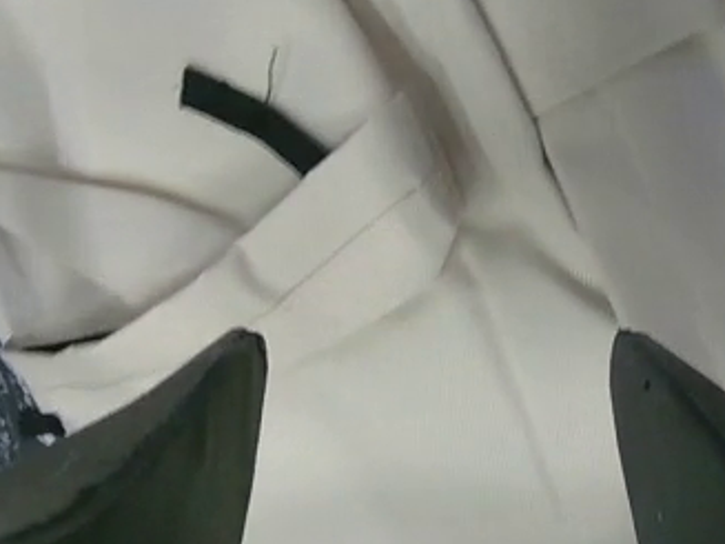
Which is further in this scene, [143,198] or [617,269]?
[143,198]

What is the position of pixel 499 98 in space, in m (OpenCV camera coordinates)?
(0.030, -0.038, 0.188)

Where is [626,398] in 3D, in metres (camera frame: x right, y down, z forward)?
(0.040, 0.019, 0.132)

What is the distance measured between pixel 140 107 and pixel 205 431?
6.19 inches

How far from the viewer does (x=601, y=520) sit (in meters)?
0.229

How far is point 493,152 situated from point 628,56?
3.6 centimetres

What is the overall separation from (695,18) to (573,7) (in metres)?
0.025

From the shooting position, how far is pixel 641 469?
0.407 ft

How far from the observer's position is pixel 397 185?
0.661 ft

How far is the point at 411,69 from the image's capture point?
0.193m

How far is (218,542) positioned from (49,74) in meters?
0.190

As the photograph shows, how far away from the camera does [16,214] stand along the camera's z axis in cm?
29.5

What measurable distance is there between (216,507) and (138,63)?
157mm

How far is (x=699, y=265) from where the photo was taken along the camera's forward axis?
0.181 metres

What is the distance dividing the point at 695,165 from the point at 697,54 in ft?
0.076

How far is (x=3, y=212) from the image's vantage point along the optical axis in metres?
0.298

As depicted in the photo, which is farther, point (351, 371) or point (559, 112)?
point (351, 371)

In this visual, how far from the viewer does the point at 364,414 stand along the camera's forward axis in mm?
261

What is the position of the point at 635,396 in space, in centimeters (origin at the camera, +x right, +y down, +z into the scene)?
(4.0, 1.8, 12.5)

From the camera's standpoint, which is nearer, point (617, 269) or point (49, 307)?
point (617, 269)

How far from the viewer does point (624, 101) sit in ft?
0.586
